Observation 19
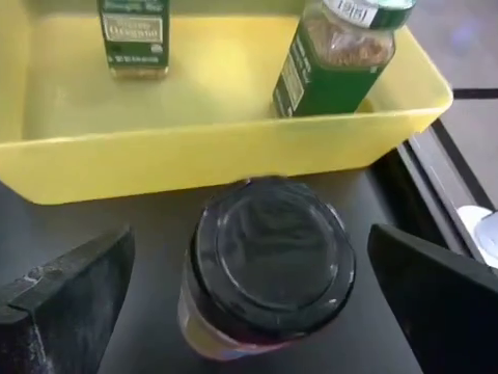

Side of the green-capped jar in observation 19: right.
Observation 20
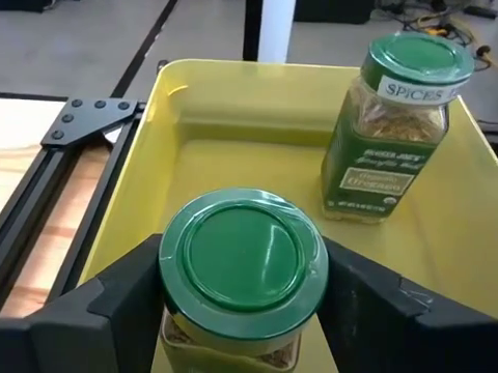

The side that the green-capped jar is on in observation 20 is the right.
